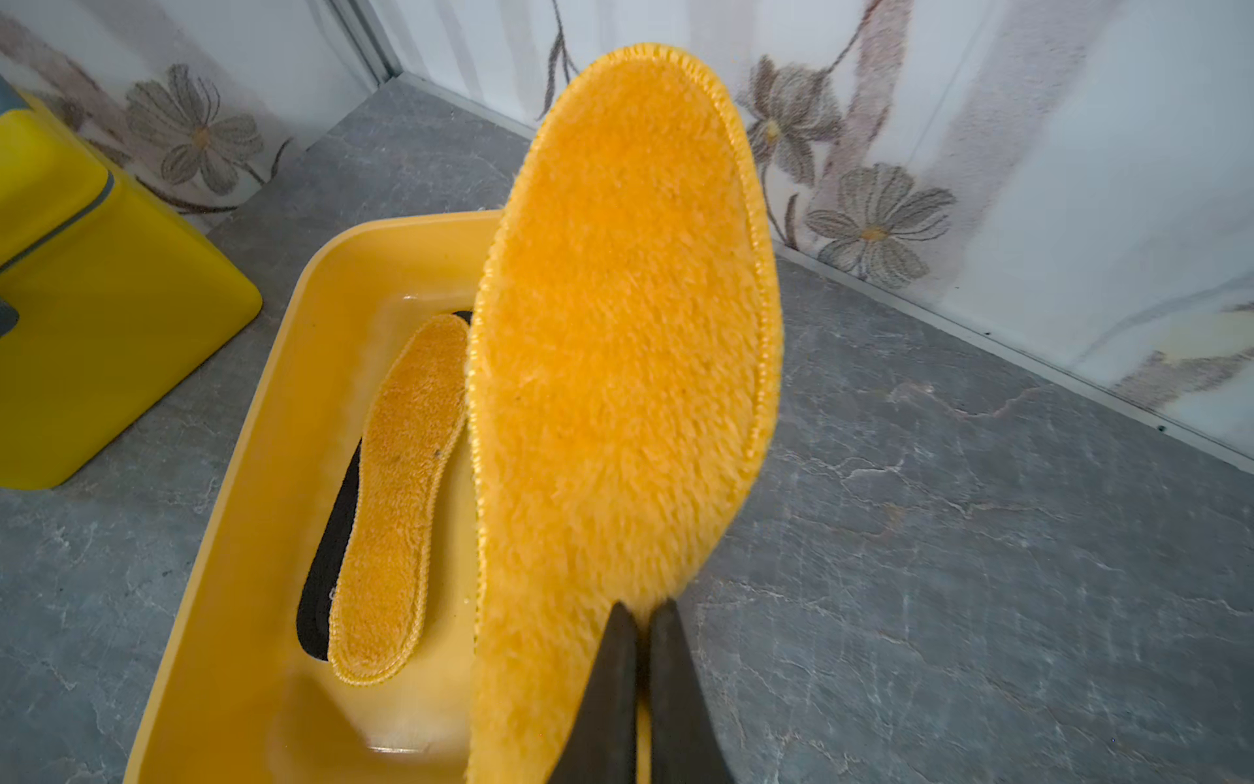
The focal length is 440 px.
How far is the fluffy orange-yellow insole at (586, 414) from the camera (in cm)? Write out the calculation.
True span ≈ 6.9 cm
Opposite edges: (469, 414), (775, 414)
Span in the image = 775 − 469 = 306 px
Depth = focal length × true span ÷ span in the image = 440 × 6.9 ÷ 306 = 9.9 cm
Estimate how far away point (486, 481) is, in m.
0.10
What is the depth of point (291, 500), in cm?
28.6
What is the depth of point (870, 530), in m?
0.29
